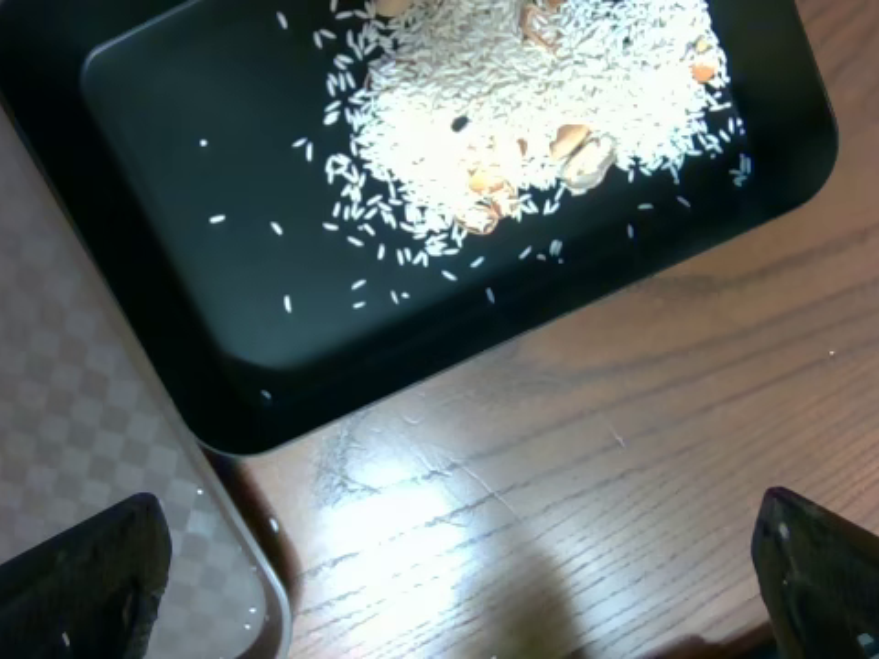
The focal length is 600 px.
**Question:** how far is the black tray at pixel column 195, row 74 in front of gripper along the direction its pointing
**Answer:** roughly 0.195 m

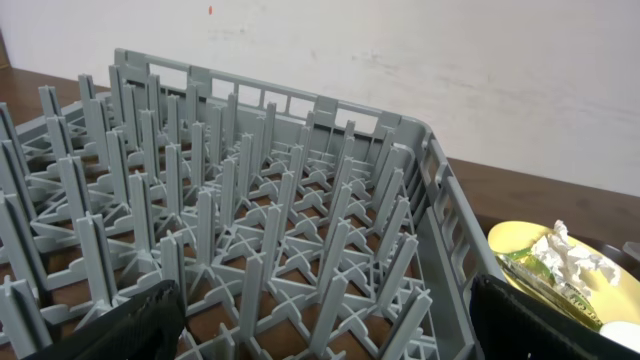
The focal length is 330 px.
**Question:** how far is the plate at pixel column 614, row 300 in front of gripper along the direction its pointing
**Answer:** roughly 0.199 m

